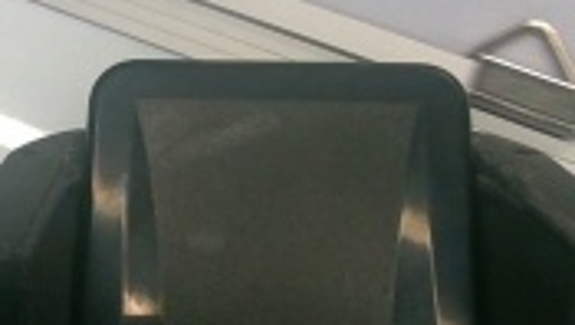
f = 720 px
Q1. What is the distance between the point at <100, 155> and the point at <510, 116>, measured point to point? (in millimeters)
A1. 69 mm

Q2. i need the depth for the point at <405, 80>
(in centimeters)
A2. 9.0 cm

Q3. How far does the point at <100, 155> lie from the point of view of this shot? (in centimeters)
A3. 8.5 cm

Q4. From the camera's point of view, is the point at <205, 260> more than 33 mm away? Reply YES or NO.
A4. YES

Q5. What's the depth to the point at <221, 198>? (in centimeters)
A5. 8.2 cm

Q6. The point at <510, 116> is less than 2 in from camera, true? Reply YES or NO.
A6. NO

